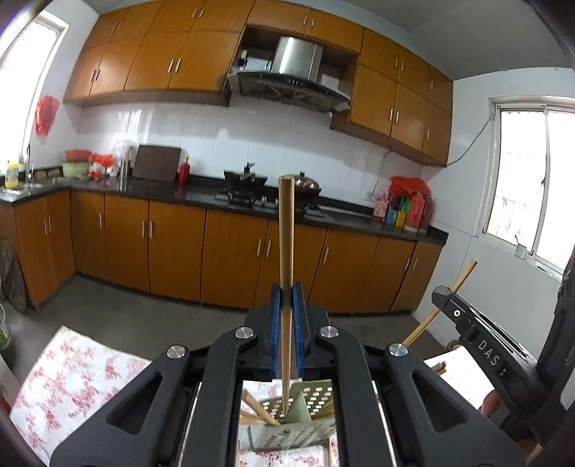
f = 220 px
Question: depth check: the pale green perforated utensil holder vs point (x=348, y=327), which is farther
Answer: point (x=348, y=327)

Question: Are the camera and the wooden chopstick at (x=286, y=230) less than 7 centimeters apart?
Answer: Nope

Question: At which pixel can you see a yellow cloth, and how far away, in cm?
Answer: No yellow cloth in view

Question: Less than 180 centimeters between the lens and point (x=261, y=272)?
Answer: Yep

